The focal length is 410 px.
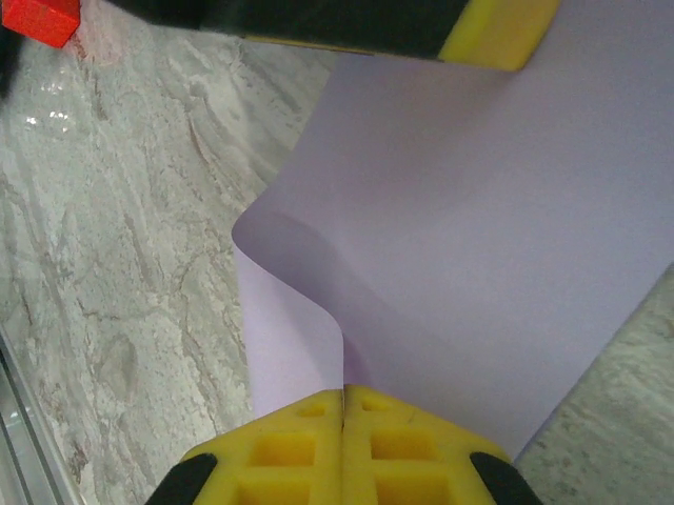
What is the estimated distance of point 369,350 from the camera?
0.363 feet

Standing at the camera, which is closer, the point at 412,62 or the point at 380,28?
the point at 380,28

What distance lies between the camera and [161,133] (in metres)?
0.181

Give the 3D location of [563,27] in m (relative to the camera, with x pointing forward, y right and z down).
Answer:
(0.089, 0.049, -0.049)

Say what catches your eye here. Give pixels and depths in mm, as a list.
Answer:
- paper (474, 233): 97 mm
- red block (42, 19): 234 mm

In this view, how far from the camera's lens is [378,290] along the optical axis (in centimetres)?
11.0

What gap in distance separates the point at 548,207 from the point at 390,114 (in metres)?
0.049

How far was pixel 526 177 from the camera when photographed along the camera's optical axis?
3.59 inches

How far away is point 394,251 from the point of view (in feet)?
0.355

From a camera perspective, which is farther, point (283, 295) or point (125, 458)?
point (125, 458)

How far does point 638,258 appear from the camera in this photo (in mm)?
78

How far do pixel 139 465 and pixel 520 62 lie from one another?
0.650ft

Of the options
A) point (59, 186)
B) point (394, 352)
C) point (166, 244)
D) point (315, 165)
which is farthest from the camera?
point (59, 186)

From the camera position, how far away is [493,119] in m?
0.096

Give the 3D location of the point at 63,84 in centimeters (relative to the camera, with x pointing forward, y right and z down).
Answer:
(25.1, -16.9, -10.4)

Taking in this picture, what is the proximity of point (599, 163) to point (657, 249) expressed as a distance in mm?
20

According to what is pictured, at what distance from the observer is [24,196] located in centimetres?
27.6
